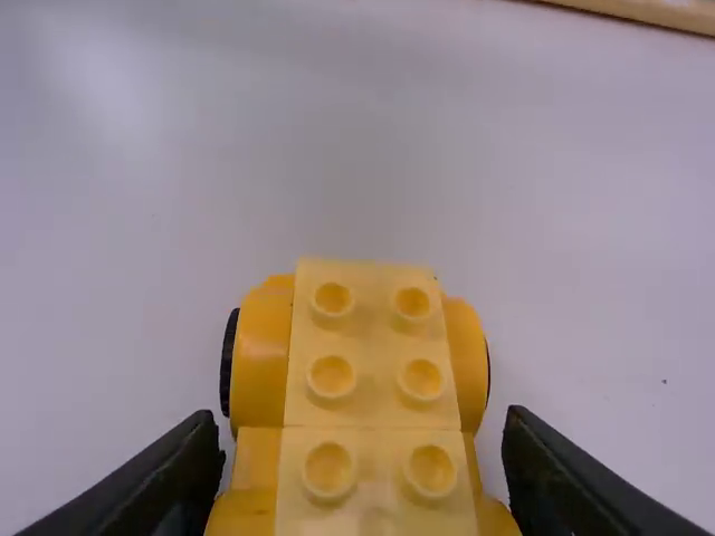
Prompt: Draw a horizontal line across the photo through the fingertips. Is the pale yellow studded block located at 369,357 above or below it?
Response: above

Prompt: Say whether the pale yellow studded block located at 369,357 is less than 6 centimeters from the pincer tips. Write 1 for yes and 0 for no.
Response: 1

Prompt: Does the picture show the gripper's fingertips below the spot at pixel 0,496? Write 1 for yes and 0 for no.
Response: 0

